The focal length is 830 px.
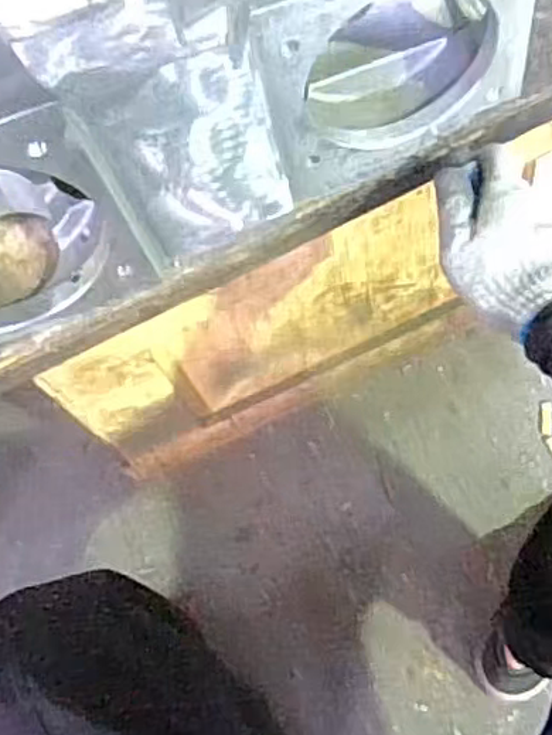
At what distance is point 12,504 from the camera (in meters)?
1.065

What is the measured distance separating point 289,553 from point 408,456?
188 mm

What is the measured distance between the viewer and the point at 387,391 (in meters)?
1.056

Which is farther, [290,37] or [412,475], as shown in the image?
[412,475]

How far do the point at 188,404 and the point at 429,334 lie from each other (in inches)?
12.55

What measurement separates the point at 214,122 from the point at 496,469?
65.9 centimetres

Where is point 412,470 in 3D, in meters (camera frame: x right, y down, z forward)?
(0.170, 0.128, 1.030)

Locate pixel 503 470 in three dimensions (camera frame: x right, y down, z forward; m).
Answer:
(0.278, 0.126, 1.006)

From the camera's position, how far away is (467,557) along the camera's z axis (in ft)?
3.200

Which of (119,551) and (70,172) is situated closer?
(70,172)

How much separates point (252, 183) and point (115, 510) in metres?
0.623

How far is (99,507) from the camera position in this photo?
1.060 metres

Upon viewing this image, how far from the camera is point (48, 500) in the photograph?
106.6 centimetres

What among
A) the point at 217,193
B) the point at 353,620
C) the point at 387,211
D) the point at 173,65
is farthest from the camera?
the point at 353,620

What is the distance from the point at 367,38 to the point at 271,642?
67.5 centimetres

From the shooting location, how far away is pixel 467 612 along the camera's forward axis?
946 mm

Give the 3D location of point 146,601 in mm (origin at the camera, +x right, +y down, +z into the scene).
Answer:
(-90, 162, 589)

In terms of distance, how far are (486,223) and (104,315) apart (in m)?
0.263

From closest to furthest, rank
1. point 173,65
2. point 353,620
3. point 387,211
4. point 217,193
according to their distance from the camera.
point 173,65 → point 217,193 → point 387,211 → point 353,620

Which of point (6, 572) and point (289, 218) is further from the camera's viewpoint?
point (6, 572)

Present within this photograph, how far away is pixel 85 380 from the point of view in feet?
2.613

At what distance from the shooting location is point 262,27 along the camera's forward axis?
0.435m

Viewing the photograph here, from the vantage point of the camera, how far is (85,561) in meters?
1.040
